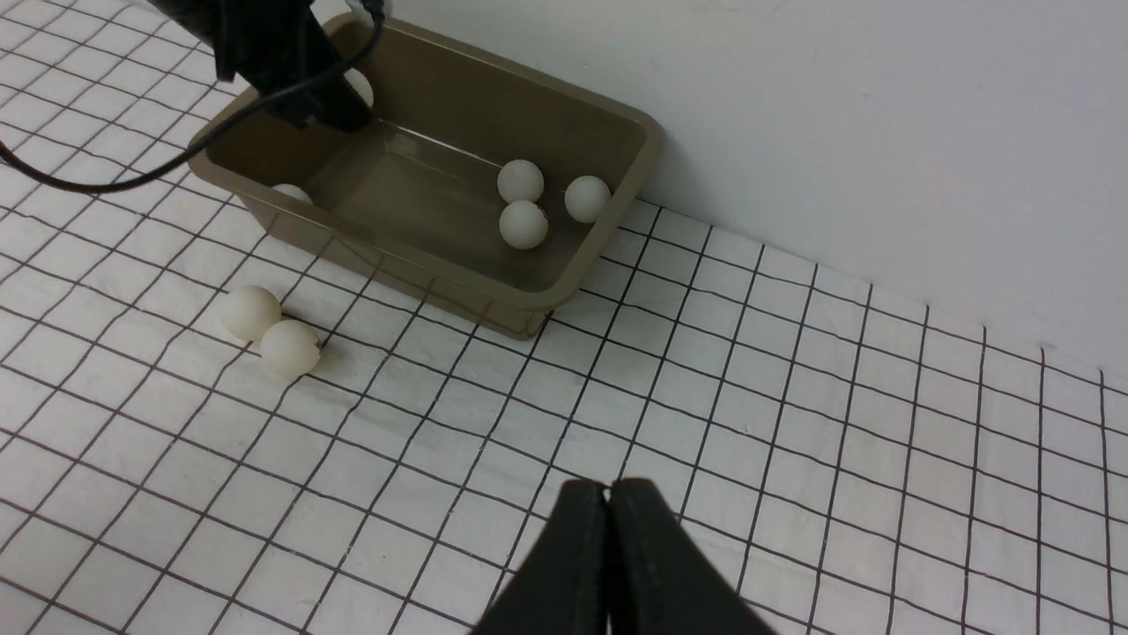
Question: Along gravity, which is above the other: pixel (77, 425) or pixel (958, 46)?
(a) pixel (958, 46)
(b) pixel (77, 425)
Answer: (a) pixel (958, 46)

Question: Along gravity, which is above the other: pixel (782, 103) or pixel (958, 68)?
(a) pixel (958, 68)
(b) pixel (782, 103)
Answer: (a) pixel (958, 68)

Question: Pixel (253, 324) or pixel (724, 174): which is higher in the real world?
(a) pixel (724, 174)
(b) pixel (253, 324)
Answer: (a) pixel (724, 174)

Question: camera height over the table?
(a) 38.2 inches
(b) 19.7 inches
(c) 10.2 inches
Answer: (b) 19.7 inches

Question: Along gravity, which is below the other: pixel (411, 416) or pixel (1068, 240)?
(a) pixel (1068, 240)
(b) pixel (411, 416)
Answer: (b) pixel (411, 416)

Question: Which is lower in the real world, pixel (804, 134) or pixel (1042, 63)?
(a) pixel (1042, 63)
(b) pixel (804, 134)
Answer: (b) pixel (804, 134)

